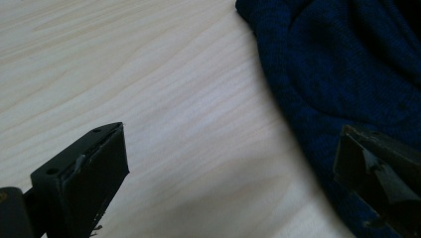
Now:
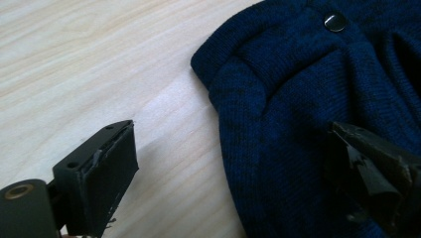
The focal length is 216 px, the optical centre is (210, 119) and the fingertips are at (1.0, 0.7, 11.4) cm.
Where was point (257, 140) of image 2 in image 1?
[288, 49]
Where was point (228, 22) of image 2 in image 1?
out of view
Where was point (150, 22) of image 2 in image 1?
out of view
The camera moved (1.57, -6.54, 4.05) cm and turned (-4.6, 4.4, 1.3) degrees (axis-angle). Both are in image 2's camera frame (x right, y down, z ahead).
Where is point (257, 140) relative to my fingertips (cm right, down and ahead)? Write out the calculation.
In image 1: (288, 49)
Lens distortion: small
With the camera's turn undone = (288, 49) rotated by (4.6, -4.4, -1.3) degrees = (270, 30)
Parallax in y = 30 - 140 = -110 px
Pixels from centre = 30 - 119 = -89 px
Depth = (focal length * move down - pixels from centre * move ahead) / parallax = (216 * (-6.54) - (-89) * 4.05) / (-110) = (-1412.64 - (-360.45)) / (-110) = -1052.19 / (-110) = 9.6 cm
Right of the camera = (x - centre x) * depth / focal length = (257 - 210) * 9.6 / 216 = 2.1 cm
Down from the camera = (y - centre y) * depth / focal length = (140 - 119) * 9.6 / 216 = 0.9 cm
Offset = (right, down, depth) - fingertips = (2.1, 0.9, 9.6) - (1.0, 0.7, 11.4) = (1.1, 0.2, -1.8) cm
Is that point where the fingertips would close? yes
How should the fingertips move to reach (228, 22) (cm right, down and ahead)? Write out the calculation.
In image 1: out of view, so can't triangulate
Estimated depth: about 10.1 cm
Right of the camera = (x - centre x) * depth / focal length = (228 - 210) * 10.1 / 216 = 0.8 cm
Down from the camera = (y - centre y) * depth / focal length = (22 - 119) * 10.1 / 216 = -4.5 cm
Offset = (right, down, depth) - fingertips = (0.8, -4.5, 10.1) - (1.0, 0.7, 11.4) = (-0.2, -5.2, -1.3) cm
Is that point where the fingertips would close? no
